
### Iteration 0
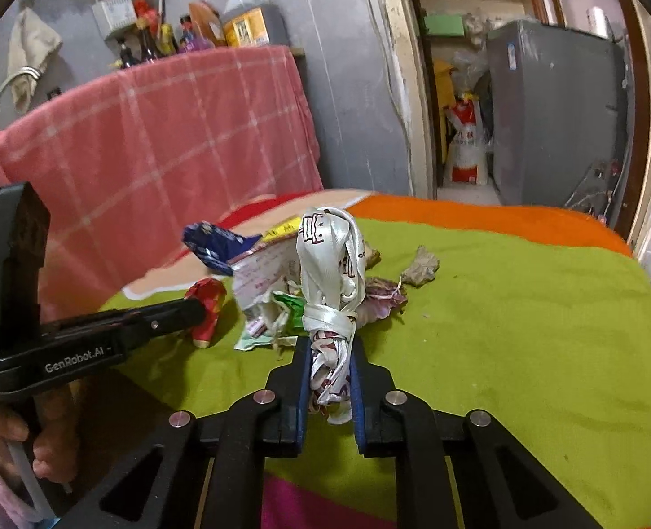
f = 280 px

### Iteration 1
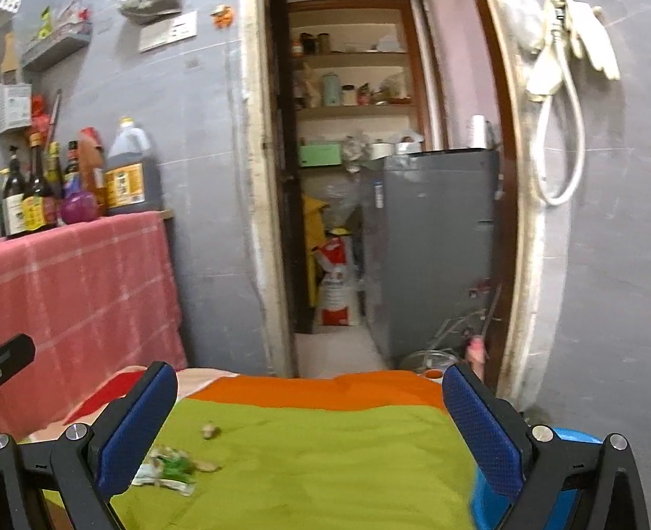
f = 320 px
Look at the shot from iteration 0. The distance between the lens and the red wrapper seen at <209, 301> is 17.5 cm.
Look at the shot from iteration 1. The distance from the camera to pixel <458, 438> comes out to 28.4 cm.
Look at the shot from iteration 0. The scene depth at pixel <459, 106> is 116.0 cm.
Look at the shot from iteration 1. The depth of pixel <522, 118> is 67.5 cm.
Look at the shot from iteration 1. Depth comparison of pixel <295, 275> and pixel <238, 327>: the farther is pixel <295, 275>.
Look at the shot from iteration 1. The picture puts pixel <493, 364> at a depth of 93.9 cm.
